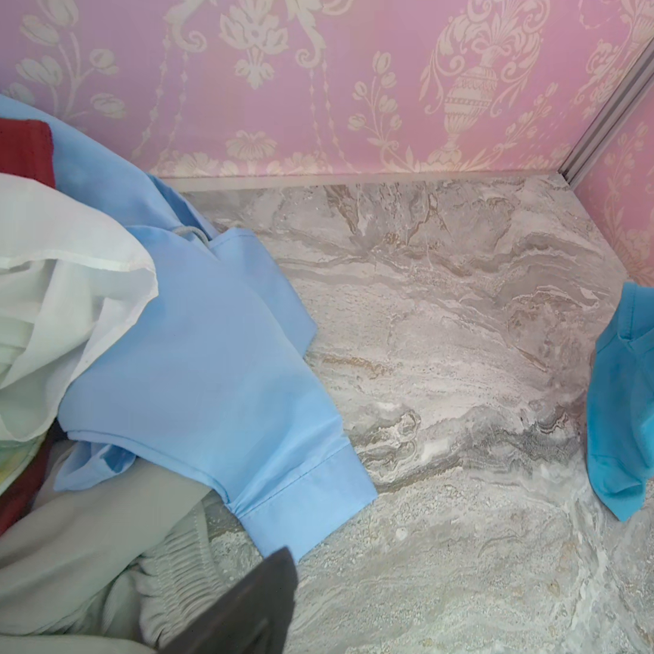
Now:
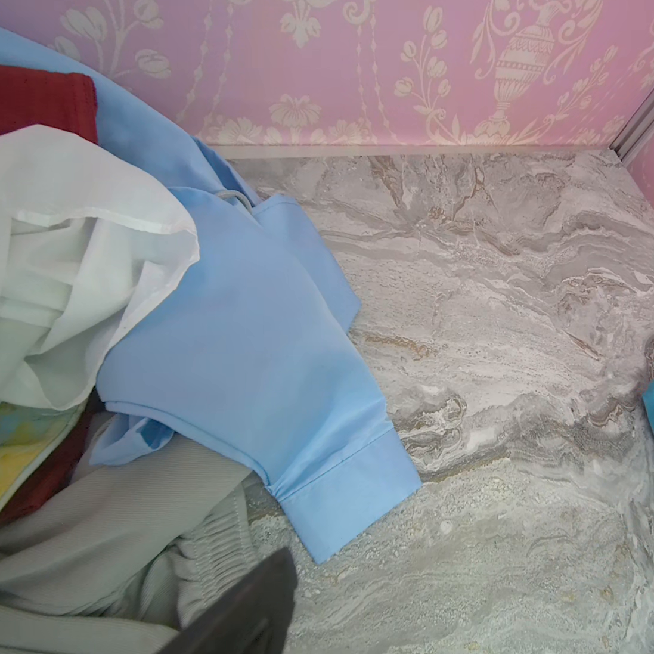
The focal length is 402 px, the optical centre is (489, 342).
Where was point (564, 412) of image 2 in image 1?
[514, 422]
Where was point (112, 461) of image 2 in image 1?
[76, 486]
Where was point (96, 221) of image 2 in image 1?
[56, 262]
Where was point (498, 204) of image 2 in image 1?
[451, 228]
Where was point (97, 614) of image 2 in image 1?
[61, 632]
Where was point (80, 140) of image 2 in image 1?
[39, 186]
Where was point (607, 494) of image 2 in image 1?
[554, 495]
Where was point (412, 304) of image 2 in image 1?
[367, 326]
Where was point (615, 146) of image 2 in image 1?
[563, 170]
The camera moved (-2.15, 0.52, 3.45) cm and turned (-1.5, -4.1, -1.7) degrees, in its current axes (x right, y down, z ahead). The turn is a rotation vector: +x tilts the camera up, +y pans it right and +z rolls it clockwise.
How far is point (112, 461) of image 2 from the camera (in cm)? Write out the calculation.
Same point in image 1: (76, 486)
Lens distortion: small, but non-square pixels can throw off triangulation
Estimated depth ≈ 20.3 cm
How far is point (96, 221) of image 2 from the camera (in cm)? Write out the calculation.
Same point in image 1: (56, 262)
Lens distortion: small, but non-square pixels can throw off triangulation
Estimated depth ≈ 24.1 cm
